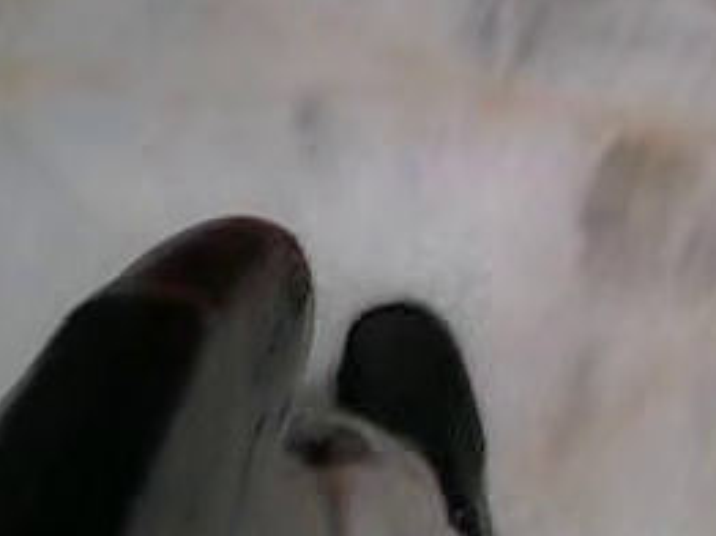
Give an estimate of the distance between the point at [659, 299] and the point at [4, 247]. Measure in inches. Number only. 15.0
In this photo, does the point at [638, 20] lie less than 10 inches from the point the shot was taken from? Write 1 for yes and 0 for no. 0
How far does the point at [547, 244] lie from the point of view of this shot in inches? Number only. 24.3
For this image, determine the depth of the point at [53, 94]. Measure in inches. Number only. 26.0
How far is the point at [107, 77] away from the point at [638, 20] in inches? Number only. 11.9
What distance separates the point at [107, 77] from the camera in inches? Number only. 25.8
How far away does the point at [4, 247] sit from the point where this was shot in inches? Number only. 26.5
